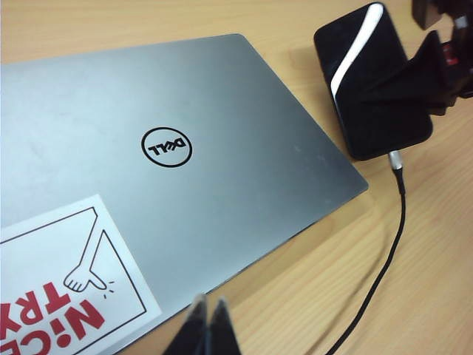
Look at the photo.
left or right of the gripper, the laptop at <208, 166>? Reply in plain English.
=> The side of the gripper that the laptop at <208, 166> is on is the left.
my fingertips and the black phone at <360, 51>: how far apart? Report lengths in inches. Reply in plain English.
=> The Euclidean distance from the gripper fingertips to the black phone at <360, 51> is 14 in.
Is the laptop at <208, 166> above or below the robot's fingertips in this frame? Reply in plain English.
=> The laptop at <208, 166> appears above the robot's fingertips in the frame.
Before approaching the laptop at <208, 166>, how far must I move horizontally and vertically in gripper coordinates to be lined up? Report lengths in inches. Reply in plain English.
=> The alignment correction needed for the laptop at <208, 166> in the gripper frame is 1 in to the left and 2 in down.
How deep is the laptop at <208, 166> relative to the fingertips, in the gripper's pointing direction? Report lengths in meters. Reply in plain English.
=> For the fingertips to be even with the laptop at <208, 166>, the arm must advance 0.18 m.
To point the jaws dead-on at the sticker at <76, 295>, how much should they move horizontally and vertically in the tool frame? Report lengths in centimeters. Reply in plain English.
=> Aligning the claw with the sticker at <76, 295> in the tool frame takes 9 cm to the left and 7 cm down.
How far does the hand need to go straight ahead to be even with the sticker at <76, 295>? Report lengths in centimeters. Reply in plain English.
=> To be level with the sticker at <76, 295>, the gripper must still advance 7 cm.
